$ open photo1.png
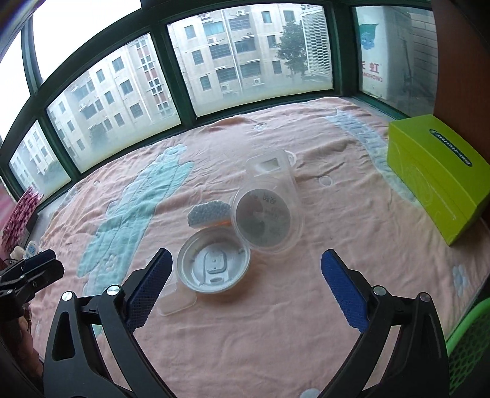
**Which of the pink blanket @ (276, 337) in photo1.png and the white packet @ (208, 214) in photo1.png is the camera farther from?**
white packet

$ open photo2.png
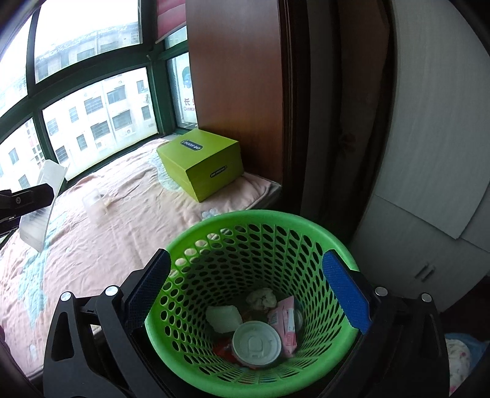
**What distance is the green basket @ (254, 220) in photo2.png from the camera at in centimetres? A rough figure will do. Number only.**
31

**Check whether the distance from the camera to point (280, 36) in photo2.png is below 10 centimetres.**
no

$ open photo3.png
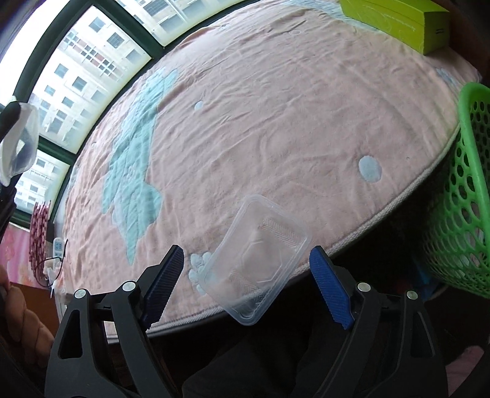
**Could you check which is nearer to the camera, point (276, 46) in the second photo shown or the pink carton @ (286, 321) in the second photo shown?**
point (276, 46) in the second photo shown

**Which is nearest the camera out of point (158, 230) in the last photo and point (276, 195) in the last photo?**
point (276, 195) in the last photo

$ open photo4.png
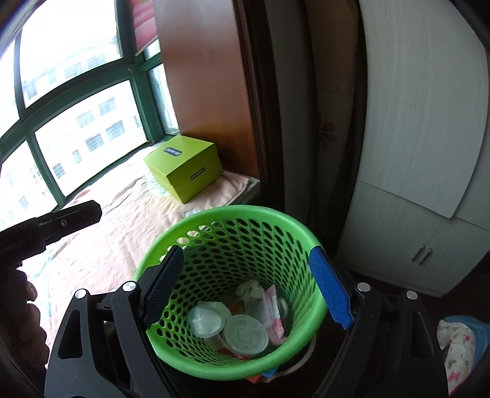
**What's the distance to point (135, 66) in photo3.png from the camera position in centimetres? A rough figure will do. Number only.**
49

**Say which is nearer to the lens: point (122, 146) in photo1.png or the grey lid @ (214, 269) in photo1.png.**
grey lid @ (214, 269) in photo1.png

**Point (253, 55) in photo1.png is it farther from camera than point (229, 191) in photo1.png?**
yes

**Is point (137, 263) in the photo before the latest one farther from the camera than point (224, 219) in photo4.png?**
no

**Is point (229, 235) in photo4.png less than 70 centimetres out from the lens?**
yes

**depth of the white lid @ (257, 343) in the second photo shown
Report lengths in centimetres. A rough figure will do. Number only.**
28

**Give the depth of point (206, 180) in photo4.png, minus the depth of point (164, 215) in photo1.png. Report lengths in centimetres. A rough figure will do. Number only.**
14

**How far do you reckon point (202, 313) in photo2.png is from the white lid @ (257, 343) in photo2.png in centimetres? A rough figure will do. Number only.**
12

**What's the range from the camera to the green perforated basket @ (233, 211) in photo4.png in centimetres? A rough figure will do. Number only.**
33

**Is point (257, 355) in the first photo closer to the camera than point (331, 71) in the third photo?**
yes

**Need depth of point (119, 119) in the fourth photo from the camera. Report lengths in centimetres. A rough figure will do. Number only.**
74

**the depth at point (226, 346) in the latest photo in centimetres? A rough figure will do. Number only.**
28

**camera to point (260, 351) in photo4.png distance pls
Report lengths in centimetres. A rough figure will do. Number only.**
27

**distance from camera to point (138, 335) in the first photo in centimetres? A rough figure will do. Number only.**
16

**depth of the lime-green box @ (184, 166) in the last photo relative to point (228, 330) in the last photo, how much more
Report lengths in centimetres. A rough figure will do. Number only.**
9

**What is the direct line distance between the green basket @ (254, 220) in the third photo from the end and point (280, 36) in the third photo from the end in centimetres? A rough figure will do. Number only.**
33

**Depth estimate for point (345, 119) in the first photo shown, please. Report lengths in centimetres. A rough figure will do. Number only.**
44

